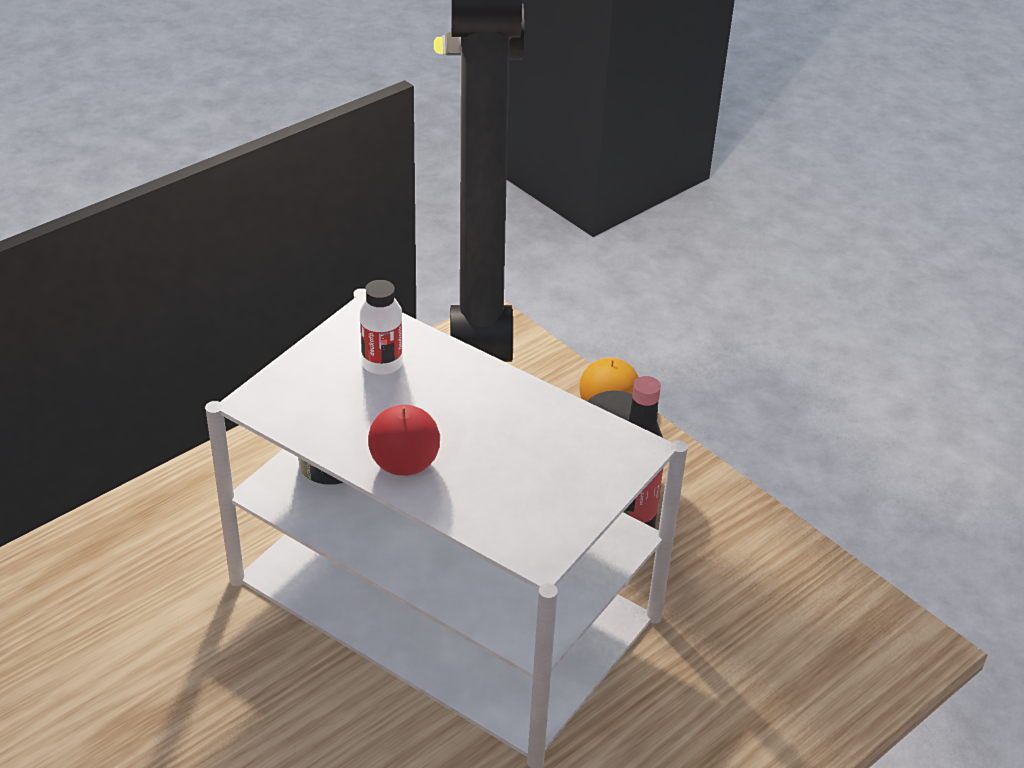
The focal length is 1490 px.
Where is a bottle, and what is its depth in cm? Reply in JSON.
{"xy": [381, 329], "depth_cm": 154.3}
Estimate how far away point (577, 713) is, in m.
1.591
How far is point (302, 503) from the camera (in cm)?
161.9
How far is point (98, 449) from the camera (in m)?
2.046
